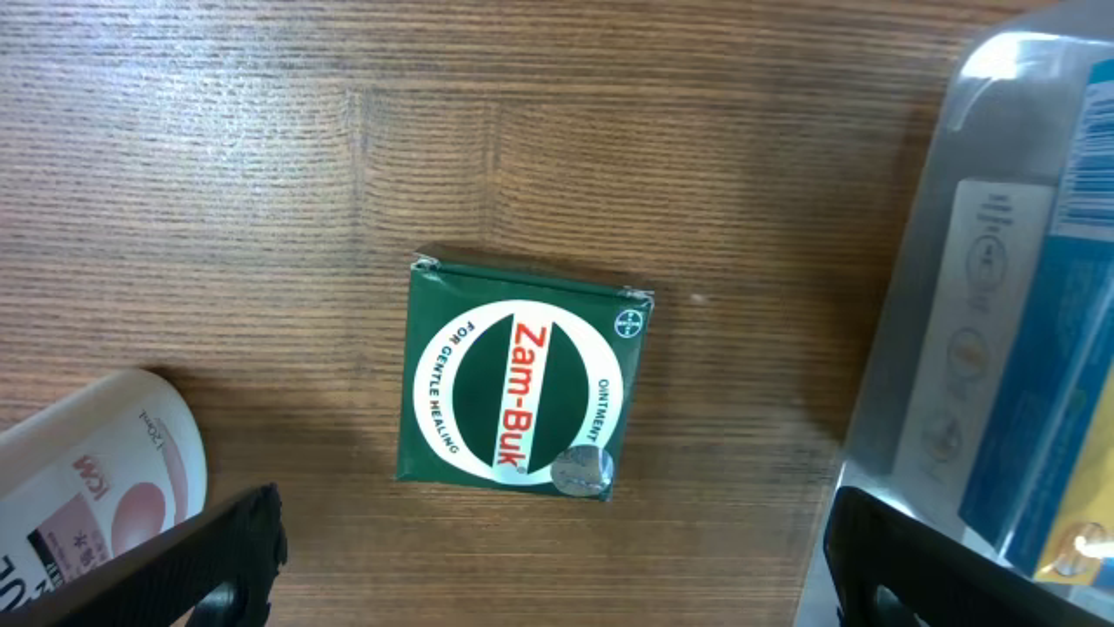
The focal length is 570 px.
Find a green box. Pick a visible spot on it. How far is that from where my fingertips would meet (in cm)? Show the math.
Where the fingertips would meet: pixel (552, 514), depth: about 9.5 cm
Green box: pixel (524, 340), depth: about 14.5 cm
Forward = object depth - fingertip depth = 14.5 - 9.5 = 5.0 cm
Right of the fingertips: about -0.8 cm
Down from the fingertips: about -2.7 cm
Straight-line distance = sqrt(forward^2 + right^2 + down^2) = sqrt(5.0^2 + (-0.8)^2 + (-2.7)^2) = 5.7 cm
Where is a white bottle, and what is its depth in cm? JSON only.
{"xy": [101, 458], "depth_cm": 13.5}
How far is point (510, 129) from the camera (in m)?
0.16
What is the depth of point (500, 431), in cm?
15.4
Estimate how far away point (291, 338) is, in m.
0.17
